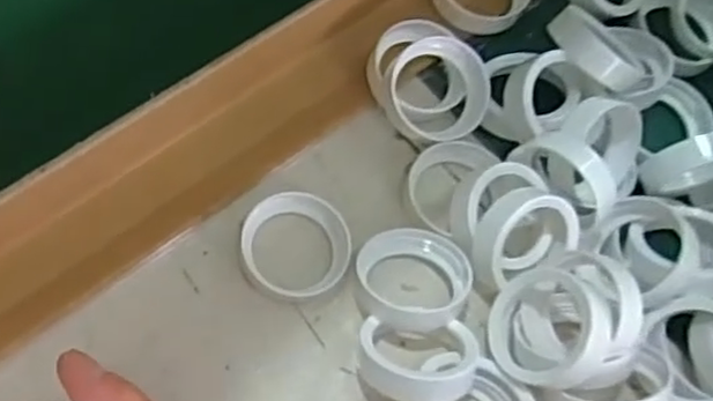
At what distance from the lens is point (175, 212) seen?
1.275 ft

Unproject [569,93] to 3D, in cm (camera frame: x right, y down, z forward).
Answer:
(10.9, -5.6, 45.2)

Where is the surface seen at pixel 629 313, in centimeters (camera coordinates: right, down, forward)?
(11.4, 4.9, 36.4)

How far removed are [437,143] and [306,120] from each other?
69 mm

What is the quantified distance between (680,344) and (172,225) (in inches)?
10.15

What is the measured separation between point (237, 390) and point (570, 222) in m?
0.181

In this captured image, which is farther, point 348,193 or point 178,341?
point 348,193

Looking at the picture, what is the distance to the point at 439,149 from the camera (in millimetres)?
428

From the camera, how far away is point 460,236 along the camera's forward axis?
1.320 ft

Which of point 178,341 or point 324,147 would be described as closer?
point 178,341

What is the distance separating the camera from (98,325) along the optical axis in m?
0.360

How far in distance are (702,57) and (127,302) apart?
0.362m

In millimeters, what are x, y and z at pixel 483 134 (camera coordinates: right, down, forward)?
(64, -34, 440)

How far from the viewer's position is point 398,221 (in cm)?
41.5

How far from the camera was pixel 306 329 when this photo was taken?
0.387 m

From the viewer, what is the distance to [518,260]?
42.2 centimetres

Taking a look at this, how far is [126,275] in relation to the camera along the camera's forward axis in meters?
0.372

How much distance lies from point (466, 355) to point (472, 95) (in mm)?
144

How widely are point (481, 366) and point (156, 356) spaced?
15.3 centimetres

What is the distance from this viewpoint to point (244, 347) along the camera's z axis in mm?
374
